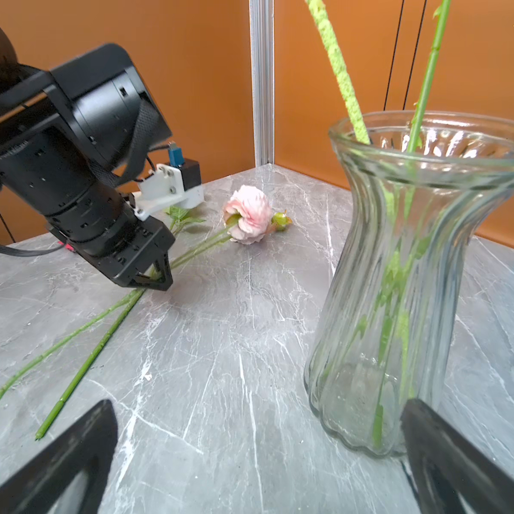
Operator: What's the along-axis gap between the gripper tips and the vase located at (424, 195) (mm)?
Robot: 54 millimeters
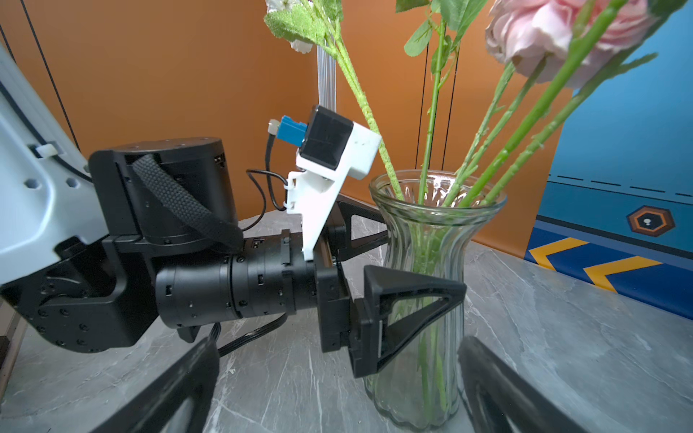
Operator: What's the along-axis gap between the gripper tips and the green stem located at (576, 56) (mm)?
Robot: 66 millimeters
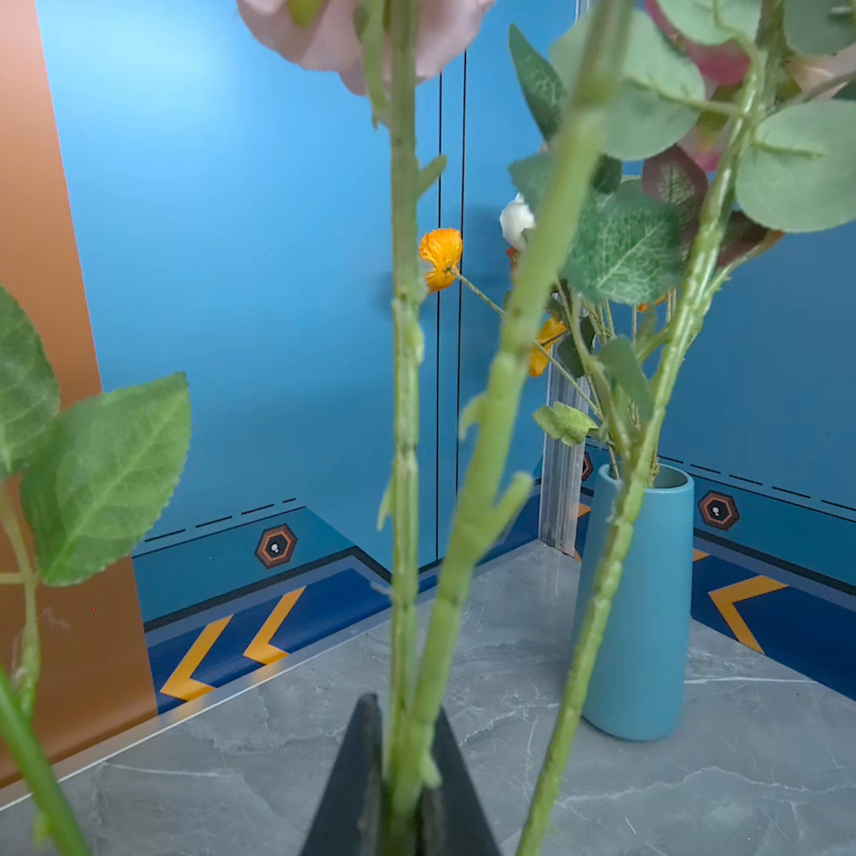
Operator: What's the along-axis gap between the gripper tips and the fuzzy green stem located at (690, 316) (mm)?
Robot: 68 millimeters
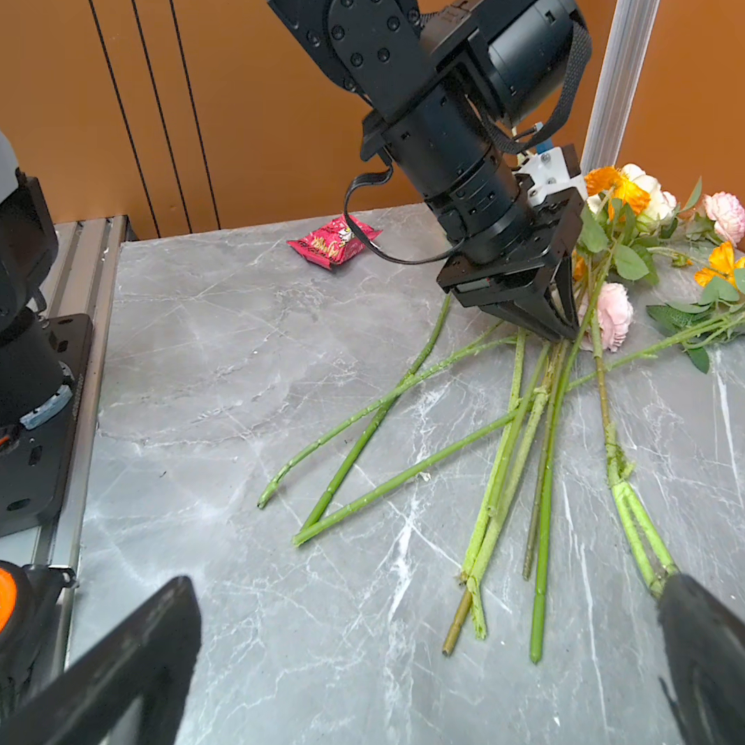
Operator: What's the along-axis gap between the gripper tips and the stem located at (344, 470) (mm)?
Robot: 173 millimeters
